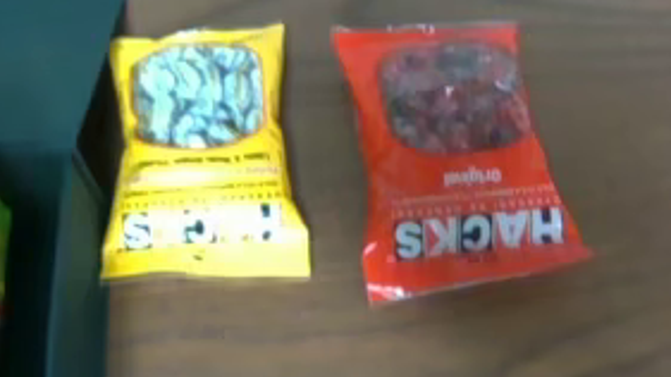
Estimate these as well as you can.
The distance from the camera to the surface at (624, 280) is 44 cm.
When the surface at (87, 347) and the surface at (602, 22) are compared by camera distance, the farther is the surface at (602, 22).
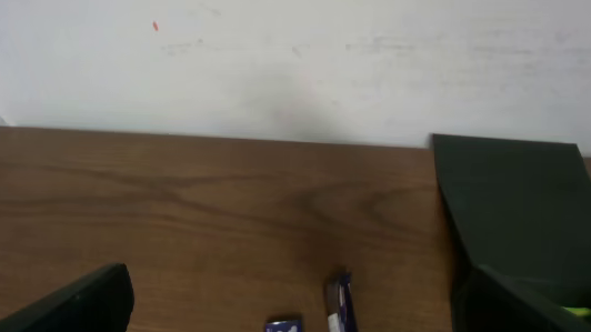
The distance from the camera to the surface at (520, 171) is 49 cm.
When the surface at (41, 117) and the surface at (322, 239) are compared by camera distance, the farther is the surface at (41, 117).
